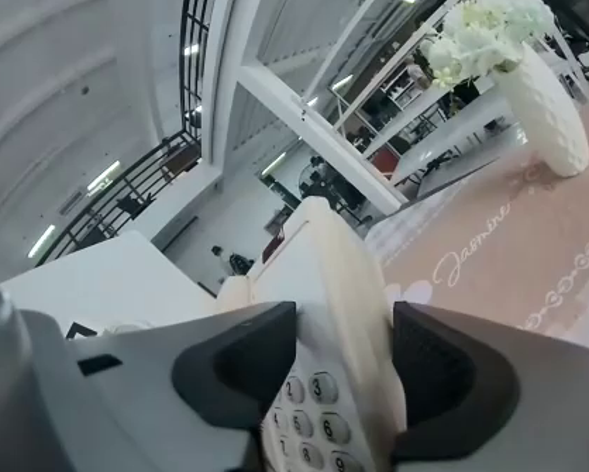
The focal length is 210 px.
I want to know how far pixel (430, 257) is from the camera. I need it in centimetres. 33.4 centimetres.
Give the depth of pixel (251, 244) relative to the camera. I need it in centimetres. Roughly 498.1 centimetres.
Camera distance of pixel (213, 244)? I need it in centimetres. Estimated at 472.5 centimetres.
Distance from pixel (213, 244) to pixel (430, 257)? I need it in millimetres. About 4833 millimetres apart.
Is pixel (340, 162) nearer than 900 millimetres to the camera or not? no
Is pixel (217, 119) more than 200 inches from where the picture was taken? no
